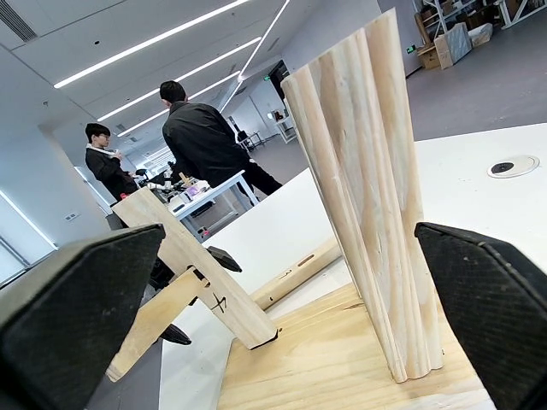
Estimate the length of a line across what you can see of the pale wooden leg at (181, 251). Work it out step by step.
Real size ≈ 22.0 cm
Endpoints: (128, 197), (268, 340)
Size in the image = sqrt((268 - 128)^2 + (340 - 197)^2) = 200 px
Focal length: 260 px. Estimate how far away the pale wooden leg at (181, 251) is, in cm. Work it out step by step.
Distance = focal length * real size / size in the image = 260 * 22.0 / 200 = 28.6 cm
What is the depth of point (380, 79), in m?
0.107
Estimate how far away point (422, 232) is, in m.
0.093
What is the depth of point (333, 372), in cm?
24.0
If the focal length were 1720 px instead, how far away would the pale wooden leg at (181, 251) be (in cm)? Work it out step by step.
Distance = focal length * real size / size in the image = 1720 * 22.0 / 200 = 189.2 cm
